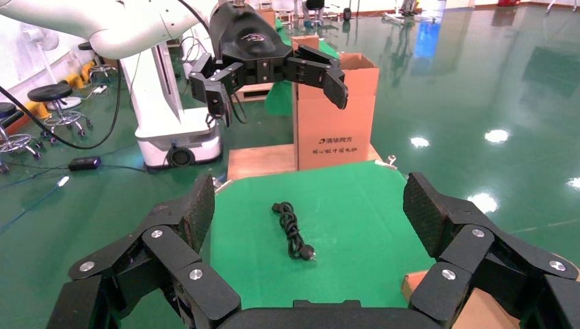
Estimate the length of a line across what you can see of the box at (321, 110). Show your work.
Physical size ≈ 40.0 cm
Edges: (293, 112), (373, 109)
Size in pixels = √((373 - 293)² + (112 - 109)²) = 80 px
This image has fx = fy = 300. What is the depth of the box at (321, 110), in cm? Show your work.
Distance from the camera = focal length · physical size / size in pixels = 300 · 40.0 / 80 = 150.0 cm
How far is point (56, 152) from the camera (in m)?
2.38
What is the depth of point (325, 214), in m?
0.79
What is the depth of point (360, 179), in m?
0.91
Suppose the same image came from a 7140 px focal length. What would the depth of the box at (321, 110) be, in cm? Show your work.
Distance from the camera = focal length · physical size / size in pixels = 7140 · 40.0 / 80 = 3570.0 cm
